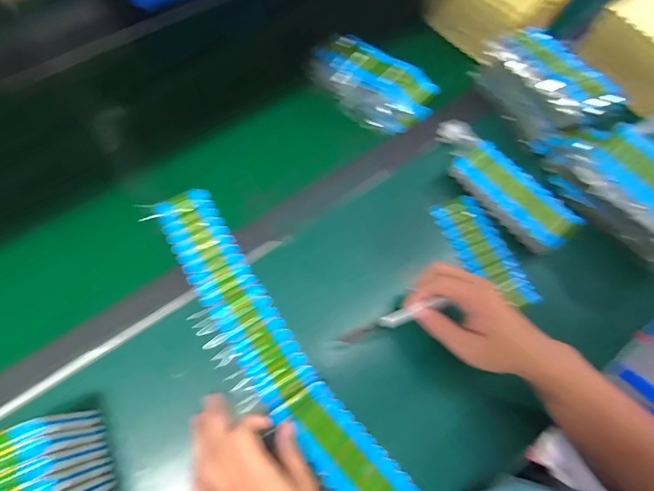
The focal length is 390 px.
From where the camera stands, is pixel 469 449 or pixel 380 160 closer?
pixel 469 449

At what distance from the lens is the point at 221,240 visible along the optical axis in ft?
1.562

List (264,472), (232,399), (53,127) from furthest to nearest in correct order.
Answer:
(53,127) → (232,399) → (264,472)

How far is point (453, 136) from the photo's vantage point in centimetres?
56.9

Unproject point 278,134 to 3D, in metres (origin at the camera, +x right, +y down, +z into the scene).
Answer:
(-0.095, -0.213, 0.739)

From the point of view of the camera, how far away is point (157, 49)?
27.15 inches

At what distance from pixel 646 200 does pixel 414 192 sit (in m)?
0.287

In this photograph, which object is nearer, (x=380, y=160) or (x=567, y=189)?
(x=567, y=189)

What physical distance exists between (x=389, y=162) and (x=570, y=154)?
0.800ft

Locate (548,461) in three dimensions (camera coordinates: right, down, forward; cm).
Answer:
(30.7, 30.3, 58.0)

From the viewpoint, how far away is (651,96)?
68.0 centimetres

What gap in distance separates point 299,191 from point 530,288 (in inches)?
16.80

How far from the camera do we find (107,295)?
702 millimetres

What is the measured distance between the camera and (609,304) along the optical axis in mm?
551

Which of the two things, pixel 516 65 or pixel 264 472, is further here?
pixel 516 65

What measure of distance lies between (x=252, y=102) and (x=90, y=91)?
302mm

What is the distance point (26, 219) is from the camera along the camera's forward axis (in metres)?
0.636

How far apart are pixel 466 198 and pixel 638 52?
36.0 centimetres

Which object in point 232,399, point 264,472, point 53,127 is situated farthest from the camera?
point 53,127

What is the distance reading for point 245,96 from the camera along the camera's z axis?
2.398 feet

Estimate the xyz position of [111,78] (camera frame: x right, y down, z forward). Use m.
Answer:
(-0.404, -0.313, 0.686)

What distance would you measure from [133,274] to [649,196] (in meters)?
0.810

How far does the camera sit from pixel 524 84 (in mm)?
570
